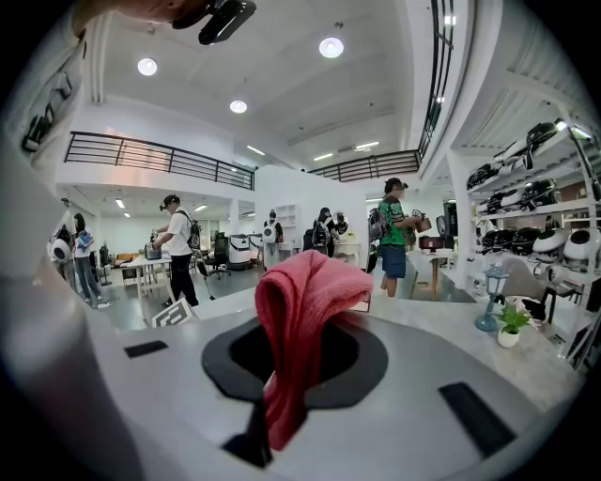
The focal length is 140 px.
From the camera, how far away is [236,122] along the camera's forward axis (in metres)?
4.379

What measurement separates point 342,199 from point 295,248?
5.796 feet

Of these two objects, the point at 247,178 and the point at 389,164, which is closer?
the point at 389,164

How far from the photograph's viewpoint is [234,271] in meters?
3.646

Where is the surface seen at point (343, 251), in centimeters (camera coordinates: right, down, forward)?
(94.1, 36.6, 309.0)

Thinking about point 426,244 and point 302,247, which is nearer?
point 426,244

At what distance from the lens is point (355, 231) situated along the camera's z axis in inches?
129.37

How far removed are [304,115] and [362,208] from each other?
4.634 m

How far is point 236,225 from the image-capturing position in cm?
438.0

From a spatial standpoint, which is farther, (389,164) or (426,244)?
(389,164)

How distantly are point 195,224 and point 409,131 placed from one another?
711.9cm

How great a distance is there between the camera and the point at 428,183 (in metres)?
3.128

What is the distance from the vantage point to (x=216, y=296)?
2.105 meters

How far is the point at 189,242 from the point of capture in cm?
164.5

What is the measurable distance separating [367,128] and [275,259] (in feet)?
22.123

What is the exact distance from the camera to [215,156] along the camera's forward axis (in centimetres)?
408.4

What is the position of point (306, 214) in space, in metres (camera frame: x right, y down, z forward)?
(0.145, -0.571, 3.910)
